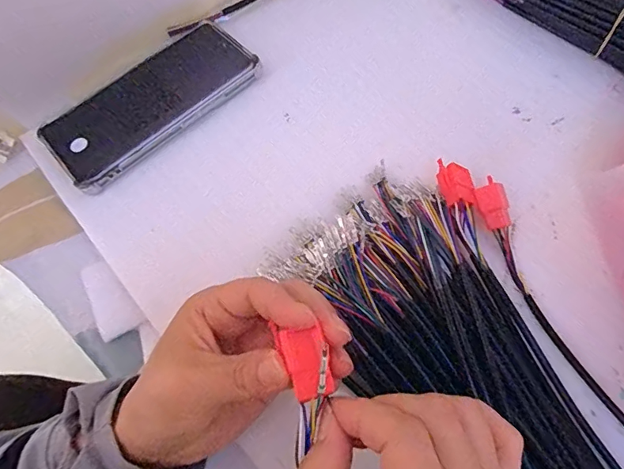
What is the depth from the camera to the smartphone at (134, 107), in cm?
34.7
